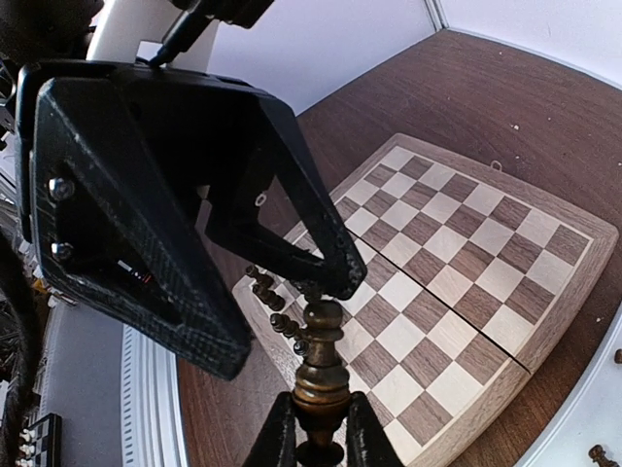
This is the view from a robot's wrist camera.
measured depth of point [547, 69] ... 14.6 in
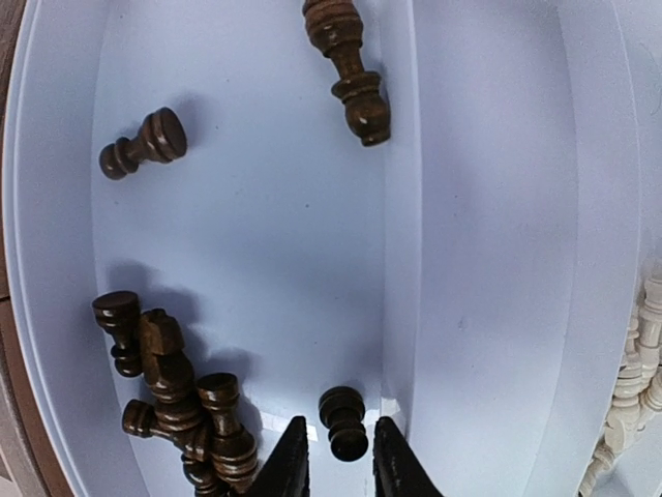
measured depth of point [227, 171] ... 4.0 in
